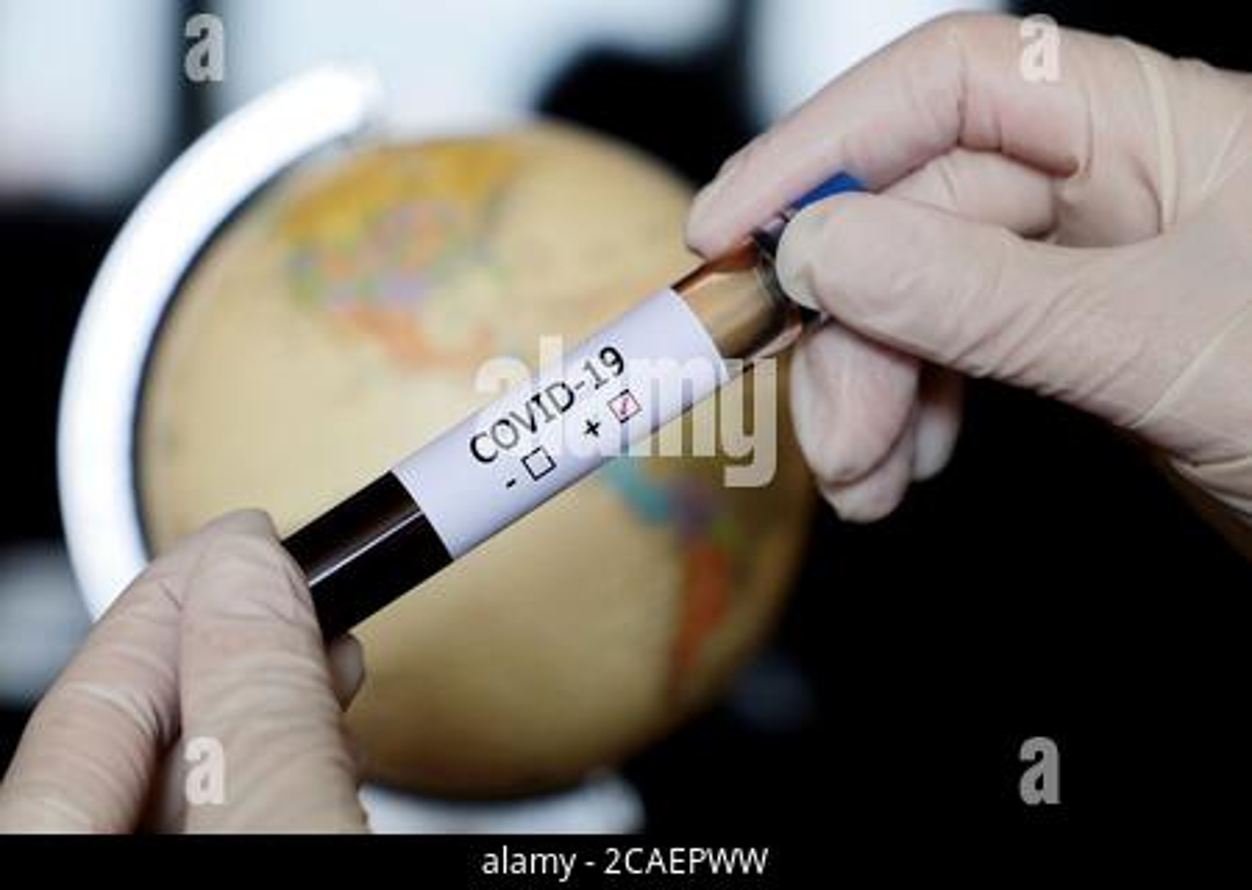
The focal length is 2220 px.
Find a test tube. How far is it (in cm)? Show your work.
Pixel: (546, 429)
Opposite edges: (313, 596), (858, 190)
Size in pixels = √((858 - 313)² + (596 - 190)²) = 680 px
True size ≈ 9.2 cm
Depth = focal length × true size / size in pixels = 2220 × 9.2 / 680 = 30.0 cm
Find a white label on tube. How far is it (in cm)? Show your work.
Pixel: (563, 421)
Opposite edges: (427, 513), (705, 332)
Size in pixels = √((705 - 427)² + (513 - 332)²) = 332 px
True size ≈ 4.5 cm
Depth = focal length × true size / size in pixels = 2220 × 4.5 / 332 = 30.1 cm
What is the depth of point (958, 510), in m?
0.443
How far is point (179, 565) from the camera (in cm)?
30.7
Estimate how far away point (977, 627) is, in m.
0.436
